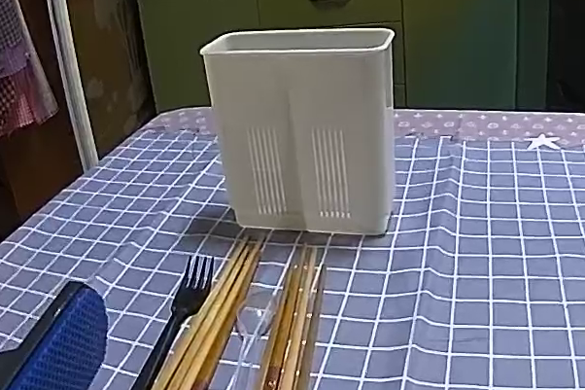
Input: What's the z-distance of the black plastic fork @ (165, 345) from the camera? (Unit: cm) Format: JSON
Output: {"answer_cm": 37.1}
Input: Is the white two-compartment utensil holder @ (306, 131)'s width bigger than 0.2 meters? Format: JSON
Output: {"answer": false}
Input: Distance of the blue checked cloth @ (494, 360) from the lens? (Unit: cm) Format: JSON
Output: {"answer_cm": 34.2}
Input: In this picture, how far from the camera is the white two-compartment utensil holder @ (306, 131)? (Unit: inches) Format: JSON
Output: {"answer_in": 18.0}
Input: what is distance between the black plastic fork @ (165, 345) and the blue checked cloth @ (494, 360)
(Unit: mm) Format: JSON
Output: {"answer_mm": 214}
